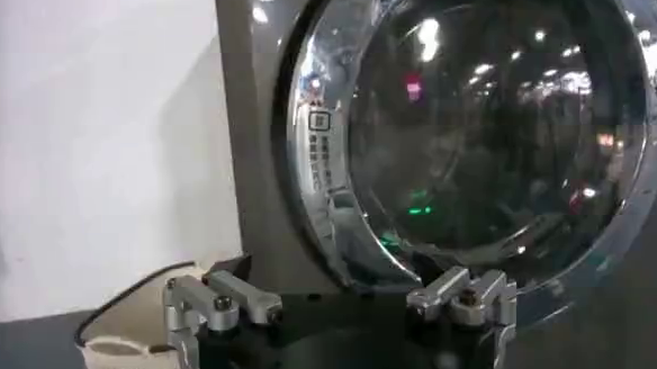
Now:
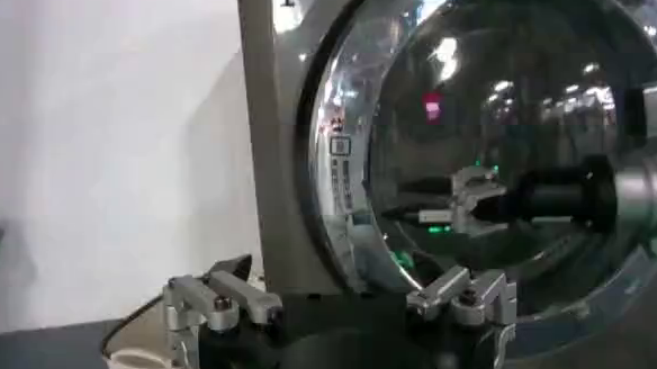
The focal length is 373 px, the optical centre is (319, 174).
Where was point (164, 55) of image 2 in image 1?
[137, 36]
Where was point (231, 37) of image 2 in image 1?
[207, 18]
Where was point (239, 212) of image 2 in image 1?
[218, 198]
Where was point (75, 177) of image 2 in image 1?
[45, 163]
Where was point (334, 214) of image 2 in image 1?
[314, 191]
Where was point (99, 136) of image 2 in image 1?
[69, 121]
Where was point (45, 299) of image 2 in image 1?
[16, 291]
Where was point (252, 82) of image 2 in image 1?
[228, 59]
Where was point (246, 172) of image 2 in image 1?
[226, 157]
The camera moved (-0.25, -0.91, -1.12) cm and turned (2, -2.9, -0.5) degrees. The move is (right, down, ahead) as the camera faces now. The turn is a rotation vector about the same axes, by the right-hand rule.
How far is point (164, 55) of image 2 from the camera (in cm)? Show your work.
In image 1: (137, 36)
Lens distortion: small
Corrected for the turn = (137, 36) rotated by (-2, 2.9, 0.5) degrees = (163, 52)
Shift in y = 52 - 55 = -3 px, too small to triangulate
Depth ≈ 129.8 cm
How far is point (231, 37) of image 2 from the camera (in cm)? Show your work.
In image 1: (207, 18)
Lens distortion: small
Corrected for the turn = (207, 18) rotated by (-2, 2.9, 0.5) degrees = (230, 34)
Shift in y = 34 - 37 = -3 px, too small to triangulate
Depth ≈ 130.9 cm
